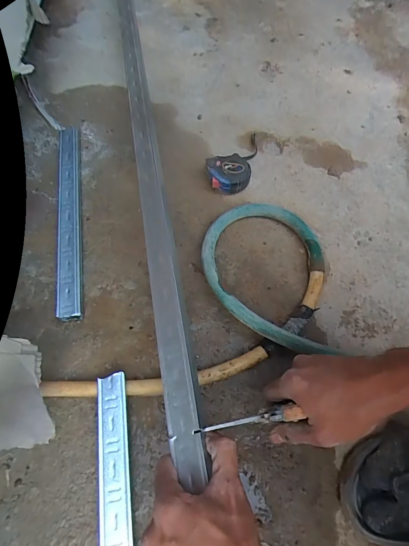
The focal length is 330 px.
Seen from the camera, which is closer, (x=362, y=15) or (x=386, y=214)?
(x=386, y=214)

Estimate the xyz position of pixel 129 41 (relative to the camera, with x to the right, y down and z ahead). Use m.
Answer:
(-0.159, -0.486, 0.684)

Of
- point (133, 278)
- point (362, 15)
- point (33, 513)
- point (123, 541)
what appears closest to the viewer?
point (123, 541)

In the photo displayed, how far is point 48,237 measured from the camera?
1.821 feet

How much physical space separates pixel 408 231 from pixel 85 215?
21.98 inches

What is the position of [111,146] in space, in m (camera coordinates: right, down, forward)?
(-0.189, -0.256, 0.659)

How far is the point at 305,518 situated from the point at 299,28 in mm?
1072

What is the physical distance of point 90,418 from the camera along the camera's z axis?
1.380ft

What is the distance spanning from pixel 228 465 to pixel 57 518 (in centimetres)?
23.9

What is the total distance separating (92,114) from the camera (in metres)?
0.702

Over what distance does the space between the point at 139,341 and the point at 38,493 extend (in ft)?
0.684

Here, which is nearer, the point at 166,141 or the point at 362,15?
the point at 166,141

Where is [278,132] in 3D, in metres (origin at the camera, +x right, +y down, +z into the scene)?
(0.155, -0.293, 0.677)

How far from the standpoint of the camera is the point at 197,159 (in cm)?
63.8

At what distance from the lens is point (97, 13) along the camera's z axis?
922 millimetres

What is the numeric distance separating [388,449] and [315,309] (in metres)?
0.188

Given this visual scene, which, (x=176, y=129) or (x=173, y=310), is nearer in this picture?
(x=173, y=310)

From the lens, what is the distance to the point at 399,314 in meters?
0.487

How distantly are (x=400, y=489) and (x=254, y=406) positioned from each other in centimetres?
17.5

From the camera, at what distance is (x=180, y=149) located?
25.45 inches

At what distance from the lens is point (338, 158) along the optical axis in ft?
2.084

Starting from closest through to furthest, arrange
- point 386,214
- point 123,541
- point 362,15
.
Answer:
point 123,541 → point 386,214 → point 362,15

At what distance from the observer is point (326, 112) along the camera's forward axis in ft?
2.318
